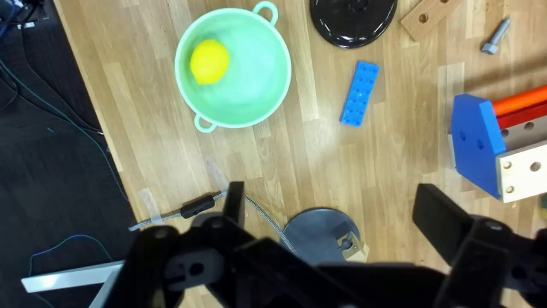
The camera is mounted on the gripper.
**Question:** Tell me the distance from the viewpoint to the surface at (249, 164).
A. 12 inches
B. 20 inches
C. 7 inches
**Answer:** B. 20 inches

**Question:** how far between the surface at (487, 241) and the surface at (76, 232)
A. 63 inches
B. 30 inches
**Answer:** A. 63 inches

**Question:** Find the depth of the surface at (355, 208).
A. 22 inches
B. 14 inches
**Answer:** A. 22 inches

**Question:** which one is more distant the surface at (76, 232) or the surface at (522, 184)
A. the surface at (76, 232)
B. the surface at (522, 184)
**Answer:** A. the surface at (76, 232)

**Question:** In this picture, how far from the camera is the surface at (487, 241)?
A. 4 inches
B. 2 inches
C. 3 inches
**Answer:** A. 4 inches

